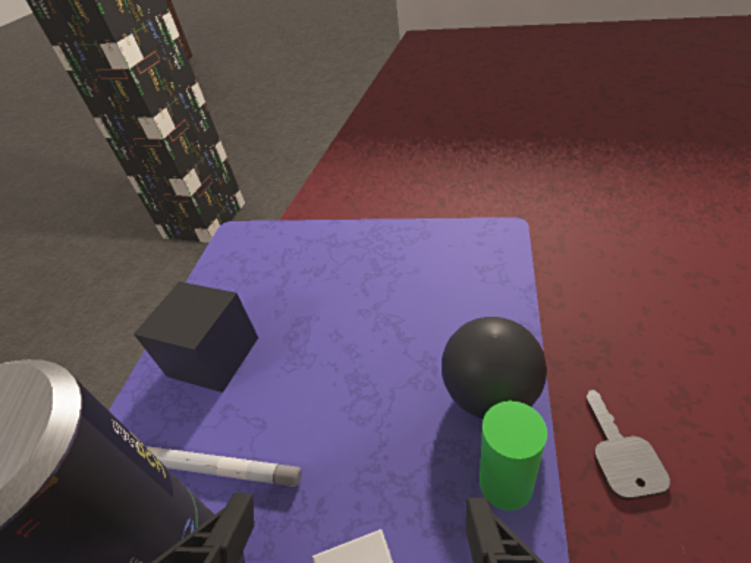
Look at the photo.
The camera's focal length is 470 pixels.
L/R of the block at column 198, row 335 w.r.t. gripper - Left
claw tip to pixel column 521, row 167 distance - 13 in
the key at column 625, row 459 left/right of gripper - Right
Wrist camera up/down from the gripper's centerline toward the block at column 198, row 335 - Up
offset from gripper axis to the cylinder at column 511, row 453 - Right 2 in and up 0 in
